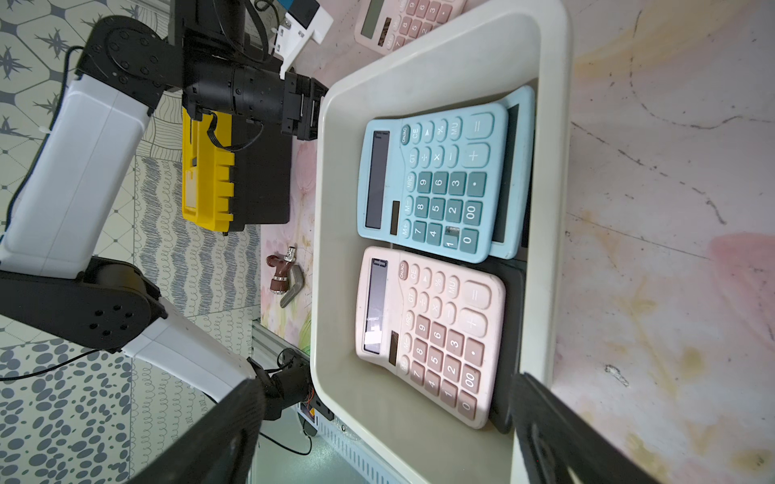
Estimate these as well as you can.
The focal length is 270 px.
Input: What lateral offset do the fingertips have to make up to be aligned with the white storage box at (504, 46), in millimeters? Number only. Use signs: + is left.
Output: -73
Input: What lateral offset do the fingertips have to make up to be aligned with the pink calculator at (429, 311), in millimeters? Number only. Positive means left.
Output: -40
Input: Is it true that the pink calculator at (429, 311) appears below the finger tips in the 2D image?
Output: no
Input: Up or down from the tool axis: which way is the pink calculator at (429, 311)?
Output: down
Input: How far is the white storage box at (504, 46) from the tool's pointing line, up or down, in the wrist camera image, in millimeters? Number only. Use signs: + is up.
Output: +111
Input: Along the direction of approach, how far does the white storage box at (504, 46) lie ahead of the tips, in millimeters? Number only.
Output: 137
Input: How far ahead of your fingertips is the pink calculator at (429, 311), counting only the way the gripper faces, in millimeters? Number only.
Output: 132
